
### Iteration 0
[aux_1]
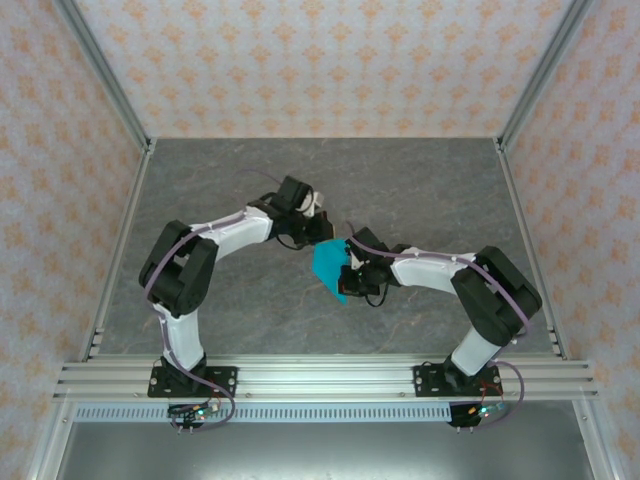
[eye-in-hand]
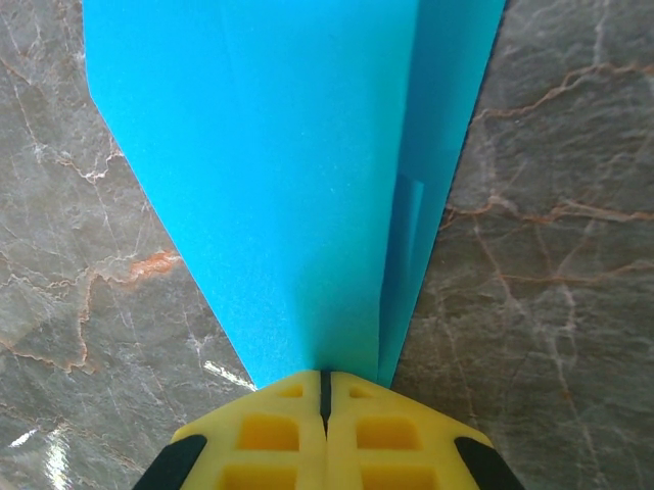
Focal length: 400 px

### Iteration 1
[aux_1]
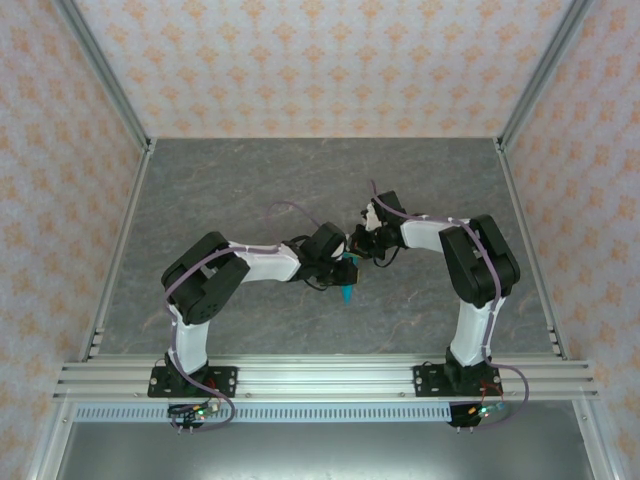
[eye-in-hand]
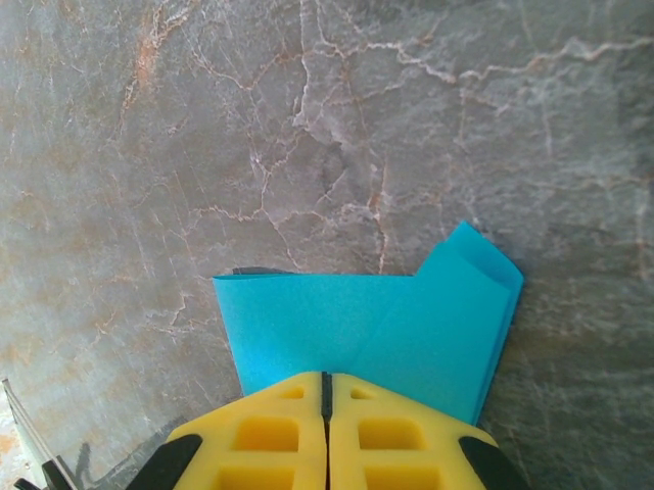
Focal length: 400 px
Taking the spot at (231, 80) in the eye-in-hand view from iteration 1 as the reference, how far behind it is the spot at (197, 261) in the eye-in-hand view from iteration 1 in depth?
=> about 1.2 inches
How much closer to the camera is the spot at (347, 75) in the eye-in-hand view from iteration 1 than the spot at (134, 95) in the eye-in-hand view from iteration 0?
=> 1.1 inches
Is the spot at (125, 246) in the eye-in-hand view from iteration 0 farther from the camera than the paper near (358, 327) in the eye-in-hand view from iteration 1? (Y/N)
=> Y
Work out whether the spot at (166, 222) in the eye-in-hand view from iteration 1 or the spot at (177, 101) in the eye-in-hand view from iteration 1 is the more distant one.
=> the spot at (166, 222) in the eye-in-hand view from iteration 1
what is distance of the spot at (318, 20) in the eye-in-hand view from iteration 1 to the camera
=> about 2.8 inches
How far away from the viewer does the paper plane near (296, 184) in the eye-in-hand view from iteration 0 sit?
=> about 3.1 inches
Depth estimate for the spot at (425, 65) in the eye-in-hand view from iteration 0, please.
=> about 2.4 inches
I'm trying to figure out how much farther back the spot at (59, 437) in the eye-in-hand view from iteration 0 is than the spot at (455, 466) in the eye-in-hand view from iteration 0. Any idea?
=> about 4.8 inches
